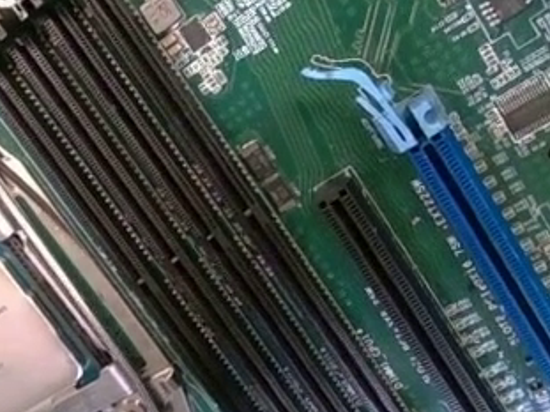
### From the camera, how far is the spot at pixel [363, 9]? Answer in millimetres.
approximately 148 millimetres

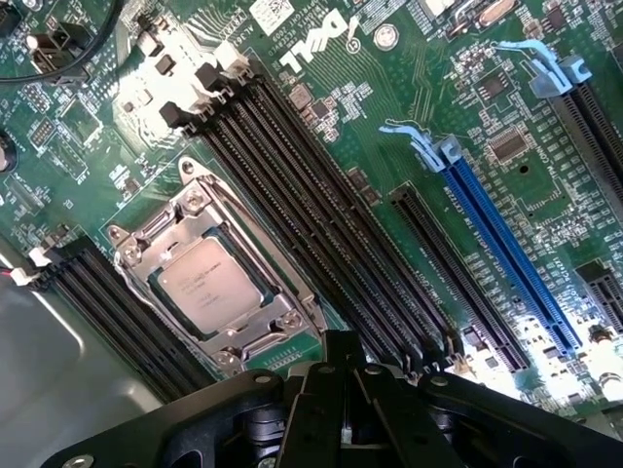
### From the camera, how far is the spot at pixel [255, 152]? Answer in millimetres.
approximately 151 millimetres

